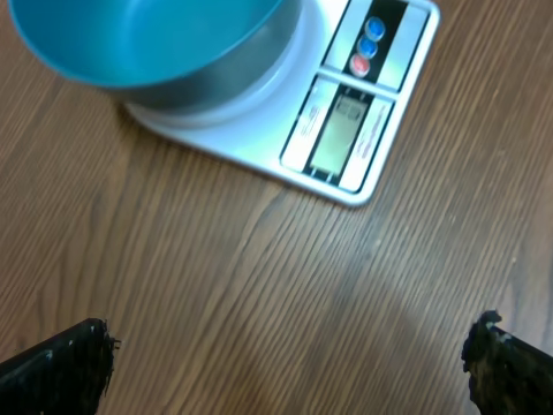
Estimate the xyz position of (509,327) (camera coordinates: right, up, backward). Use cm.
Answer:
(13.5, -7.0, -20.9)

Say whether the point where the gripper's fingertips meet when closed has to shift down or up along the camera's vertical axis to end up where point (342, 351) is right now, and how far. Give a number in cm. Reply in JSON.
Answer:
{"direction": "down", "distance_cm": 5.3}

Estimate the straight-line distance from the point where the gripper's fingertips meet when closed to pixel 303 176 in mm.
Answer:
150

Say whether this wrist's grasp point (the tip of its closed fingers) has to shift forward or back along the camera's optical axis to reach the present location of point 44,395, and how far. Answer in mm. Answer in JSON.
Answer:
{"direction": "back", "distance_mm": 21}

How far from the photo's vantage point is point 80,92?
0.31m

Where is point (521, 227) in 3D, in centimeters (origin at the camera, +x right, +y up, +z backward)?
(14.9, -1.2, -22.0)

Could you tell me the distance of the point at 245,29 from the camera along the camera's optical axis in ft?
0.81

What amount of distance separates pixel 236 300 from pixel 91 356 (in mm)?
159

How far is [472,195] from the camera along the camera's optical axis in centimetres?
23.0

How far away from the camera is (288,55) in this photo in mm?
238

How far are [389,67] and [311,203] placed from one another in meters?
0.10

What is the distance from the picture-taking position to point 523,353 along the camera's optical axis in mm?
73

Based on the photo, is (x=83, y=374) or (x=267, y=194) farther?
(x=267, y=194)

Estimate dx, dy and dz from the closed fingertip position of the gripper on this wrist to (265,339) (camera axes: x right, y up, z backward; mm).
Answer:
(-10, -49, -141)

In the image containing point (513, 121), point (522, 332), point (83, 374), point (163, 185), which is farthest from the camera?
point (163, 185)

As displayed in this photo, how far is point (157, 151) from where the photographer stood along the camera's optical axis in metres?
0.28

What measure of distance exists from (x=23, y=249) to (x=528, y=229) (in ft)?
1.15

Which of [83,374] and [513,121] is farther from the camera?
[513,121]

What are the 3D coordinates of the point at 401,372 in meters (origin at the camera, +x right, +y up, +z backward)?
(0.074, -0.097, -0.215)

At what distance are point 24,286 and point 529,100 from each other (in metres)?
0.38

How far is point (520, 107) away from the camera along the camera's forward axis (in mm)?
236

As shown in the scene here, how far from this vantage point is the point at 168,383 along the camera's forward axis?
0.24 metres

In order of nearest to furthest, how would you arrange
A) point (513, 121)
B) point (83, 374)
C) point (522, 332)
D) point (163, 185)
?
point (83, 374), point (522, 332), point (513, 121), point (163, 185)

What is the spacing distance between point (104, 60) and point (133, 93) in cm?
8.0

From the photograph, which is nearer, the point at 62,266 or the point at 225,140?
the point at 225,140

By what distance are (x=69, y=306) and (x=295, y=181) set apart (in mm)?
182

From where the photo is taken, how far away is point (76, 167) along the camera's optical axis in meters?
0.29
